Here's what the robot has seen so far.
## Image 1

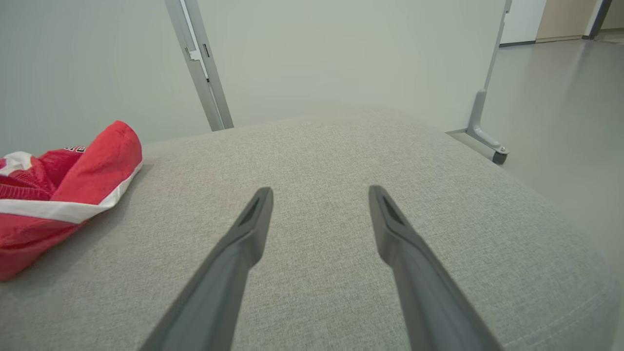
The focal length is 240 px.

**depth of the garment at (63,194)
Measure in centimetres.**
24.0

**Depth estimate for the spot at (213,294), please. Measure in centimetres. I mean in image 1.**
6.1

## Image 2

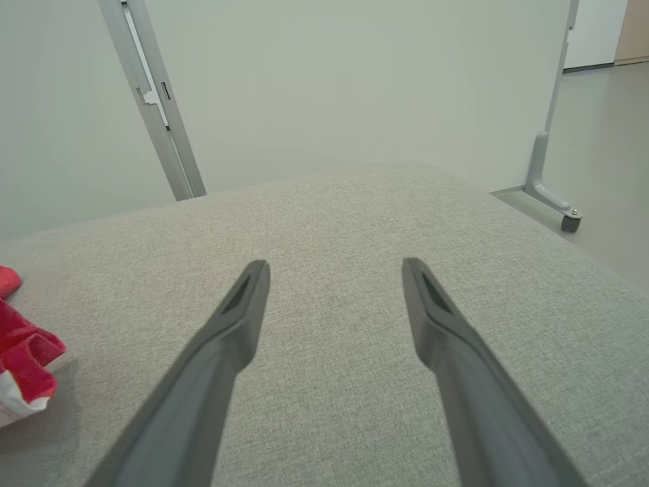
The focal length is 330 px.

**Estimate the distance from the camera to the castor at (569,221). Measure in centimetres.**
93.6

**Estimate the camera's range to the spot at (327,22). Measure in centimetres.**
69.8

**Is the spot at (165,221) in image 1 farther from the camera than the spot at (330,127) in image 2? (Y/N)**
N.

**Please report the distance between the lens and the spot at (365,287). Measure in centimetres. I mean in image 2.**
28.2

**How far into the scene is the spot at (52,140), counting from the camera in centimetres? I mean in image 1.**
69.9

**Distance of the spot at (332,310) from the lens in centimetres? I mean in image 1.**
18.6

